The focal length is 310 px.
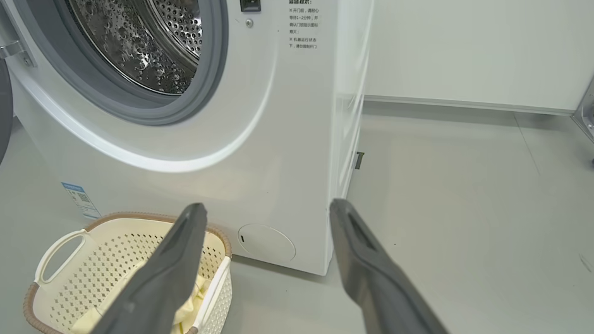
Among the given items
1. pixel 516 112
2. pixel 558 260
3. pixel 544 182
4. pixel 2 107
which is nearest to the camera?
pixel 2 107

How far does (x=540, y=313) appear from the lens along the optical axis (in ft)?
1.730

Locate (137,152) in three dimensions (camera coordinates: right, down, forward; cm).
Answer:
(-27.1, -2.4, 51.0)

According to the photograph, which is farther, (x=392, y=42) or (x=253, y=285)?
(x=392, y=42)

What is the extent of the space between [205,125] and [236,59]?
118mm

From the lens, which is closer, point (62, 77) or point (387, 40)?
point (62, 77)

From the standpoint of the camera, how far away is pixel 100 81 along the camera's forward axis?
0.461 m

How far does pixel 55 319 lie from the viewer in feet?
1.401

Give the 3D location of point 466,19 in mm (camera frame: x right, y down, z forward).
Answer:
(419, -367, 818)

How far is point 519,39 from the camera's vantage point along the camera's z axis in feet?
2.696

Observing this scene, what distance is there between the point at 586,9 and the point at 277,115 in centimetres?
84.5

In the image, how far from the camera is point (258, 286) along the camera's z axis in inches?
22.36

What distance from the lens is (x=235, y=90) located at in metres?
0.386

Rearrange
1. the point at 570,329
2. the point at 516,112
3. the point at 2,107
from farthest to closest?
the point at 516,112 > the point at 570,329 > the point at 2,107

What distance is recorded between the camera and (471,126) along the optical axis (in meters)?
0.976

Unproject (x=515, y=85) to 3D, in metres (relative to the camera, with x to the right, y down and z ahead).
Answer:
(0.583, -0.219, 0.890)

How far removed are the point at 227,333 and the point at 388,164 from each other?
1.849 feet

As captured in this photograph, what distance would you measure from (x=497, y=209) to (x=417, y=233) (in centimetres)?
19.7

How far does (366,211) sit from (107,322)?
68.3cm

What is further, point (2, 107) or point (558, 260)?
point (558, 260)

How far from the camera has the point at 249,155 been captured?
0.421 meters

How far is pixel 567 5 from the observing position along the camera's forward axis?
2.489 ft

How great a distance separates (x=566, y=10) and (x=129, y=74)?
0.965 meters
